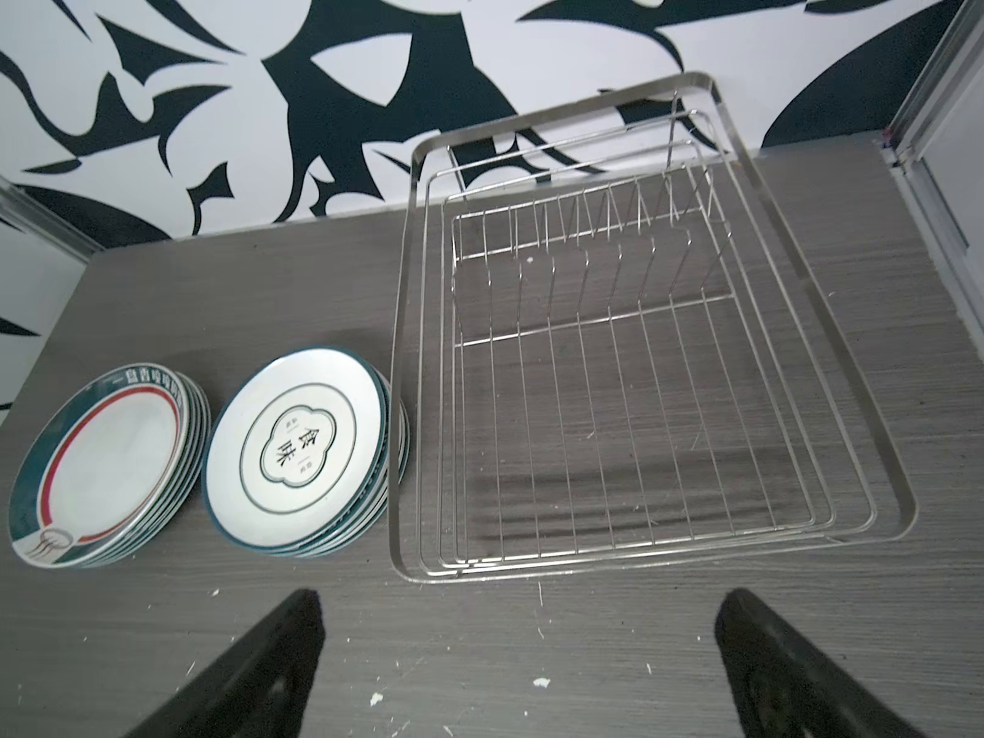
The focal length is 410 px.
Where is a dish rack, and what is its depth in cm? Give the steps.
Pixel: (629, 380)
Opposite edges: (607, 93), (657, 564)
Size in pixels = √((657 − 607)² + (564 − 93)²) = 474 px
Actual size ≈ 46.7 cm
Distance = focal length × actual size / size in pixels = 410 × 46.7 / 474 = 40.4 cm
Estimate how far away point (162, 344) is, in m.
0.55
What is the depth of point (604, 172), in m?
0.53
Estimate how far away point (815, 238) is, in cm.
42.8
